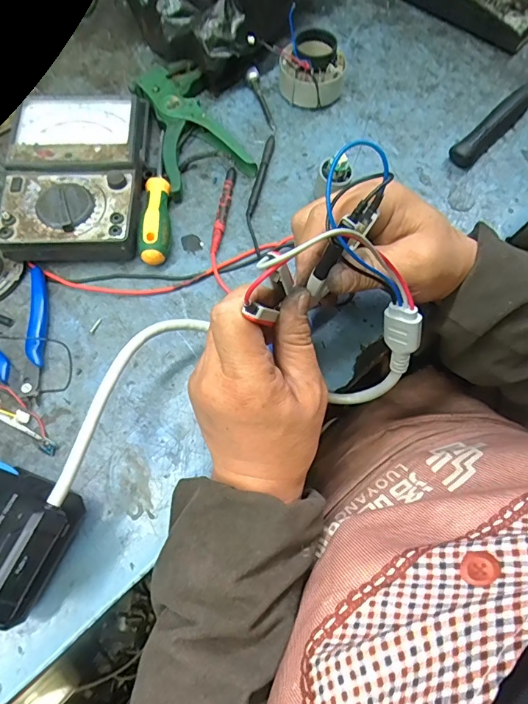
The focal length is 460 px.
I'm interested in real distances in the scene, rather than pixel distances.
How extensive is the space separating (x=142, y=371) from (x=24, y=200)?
0.179 metres

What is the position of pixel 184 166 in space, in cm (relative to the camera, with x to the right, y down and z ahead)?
(-7.8, -18.3, 45.4)

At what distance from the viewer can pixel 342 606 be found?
22.9 centimetres

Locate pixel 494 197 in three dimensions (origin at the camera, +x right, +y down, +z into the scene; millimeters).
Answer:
(222, -149, 445)

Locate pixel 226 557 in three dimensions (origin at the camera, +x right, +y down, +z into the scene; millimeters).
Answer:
(-22, 119, 268)

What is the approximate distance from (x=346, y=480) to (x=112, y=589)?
18.4cm

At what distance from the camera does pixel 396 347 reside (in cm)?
30.8

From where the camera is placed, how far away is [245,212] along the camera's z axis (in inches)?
17.01

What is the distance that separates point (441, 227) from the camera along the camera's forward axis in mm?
291

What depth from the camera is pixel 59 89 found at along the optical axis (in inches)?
19.85

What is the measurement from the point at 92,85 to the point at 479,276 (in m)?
0.456

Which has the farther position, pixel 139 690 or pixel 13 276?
pixel 13 276

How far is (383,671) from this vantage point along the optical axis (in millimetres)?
182

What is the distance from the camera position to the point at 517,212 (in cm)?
43.7

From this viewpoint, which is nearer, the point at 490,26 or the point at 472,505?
the point at 472,505

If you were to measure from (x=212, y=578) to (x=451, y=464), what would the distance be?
0.553 ft

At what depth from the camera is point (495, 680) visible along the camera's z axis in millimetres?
142

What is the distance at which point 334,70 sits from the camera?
1.517 ft

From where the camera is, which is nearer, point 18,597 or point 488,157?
point 18,597

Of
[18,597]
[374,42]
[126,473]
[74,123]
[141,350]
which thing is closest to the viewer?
[18,597]

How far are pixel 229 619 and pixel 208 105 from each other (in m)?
0.474

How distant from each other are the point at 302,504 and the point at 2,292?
314 millimetres

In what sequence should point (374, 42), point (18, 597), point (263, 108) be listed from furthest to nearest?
point (374, 42) → point (263, 108) → point (18, 597)
